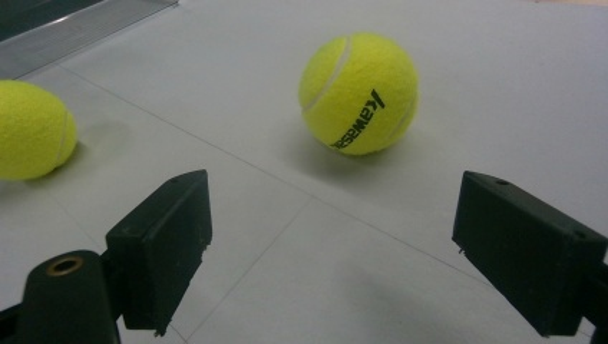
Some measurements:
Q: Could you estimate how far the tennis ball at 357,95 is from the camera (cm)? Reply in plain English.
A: By my estimate, the tennis ball at 357,95 is 15.3 centimetres from the camera.
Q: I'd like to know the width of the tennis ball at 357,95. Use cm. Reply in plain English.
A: The tennis ball at 357,95 is roughly 6.3 centimetres across.
